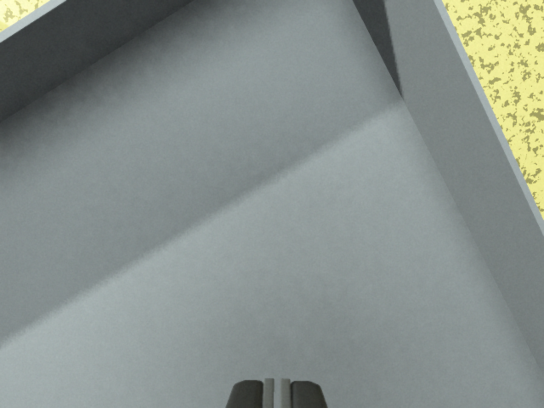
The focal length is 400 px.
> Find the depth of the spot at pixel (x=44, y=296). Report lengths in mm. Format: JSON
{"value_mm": 172}
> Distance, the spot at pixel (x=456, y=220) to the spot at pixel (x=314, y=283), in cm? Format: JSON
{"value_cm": 6.9}
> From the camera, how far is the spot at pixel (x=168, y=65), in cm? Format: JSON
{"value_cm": 15.8}
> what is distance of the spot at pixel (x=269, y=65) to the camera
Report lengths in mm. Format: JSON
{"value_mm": 161}
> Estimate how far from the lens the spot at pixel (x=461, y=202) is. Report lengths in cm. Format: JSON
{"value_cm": 17.0}
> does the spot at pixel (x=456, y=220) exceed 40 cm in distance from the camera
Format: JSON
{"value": false}
